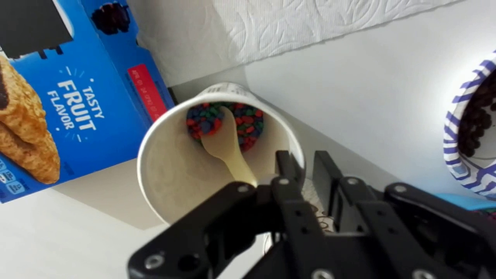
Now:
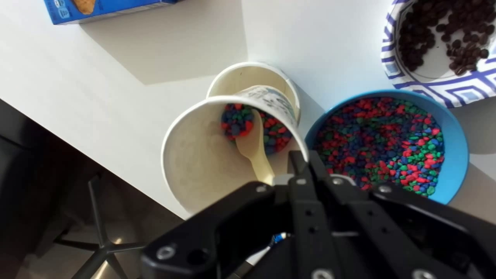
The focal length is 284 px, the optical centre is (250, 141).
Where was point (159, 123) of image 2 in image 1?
hidden
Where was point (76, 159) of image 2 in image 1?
hidden
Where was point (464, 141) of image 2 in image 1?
out of view
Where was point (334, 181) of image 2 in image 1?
on the gripper
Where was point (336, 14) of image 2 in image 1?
[374, 112]
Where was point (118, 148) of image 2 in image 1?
out of view
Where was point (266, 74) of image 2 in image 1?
hidden
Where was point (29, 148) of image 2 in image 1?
out of view
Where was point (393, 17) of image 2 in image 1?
[459, 117]
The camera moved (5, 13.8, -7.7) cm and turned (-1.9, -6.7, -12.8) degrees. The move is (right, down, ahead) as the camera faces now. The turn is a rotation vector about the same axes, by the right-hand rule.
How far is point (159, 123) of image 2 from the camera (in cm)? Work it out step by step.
Match in image 1: hidden, so can't triangulate
Depth ≈ 41.1 cm
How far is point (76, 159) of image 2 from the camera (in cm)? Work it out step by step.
Match in image 1: hidden, so can't triangulate
Depth ≈ 144.2 cm
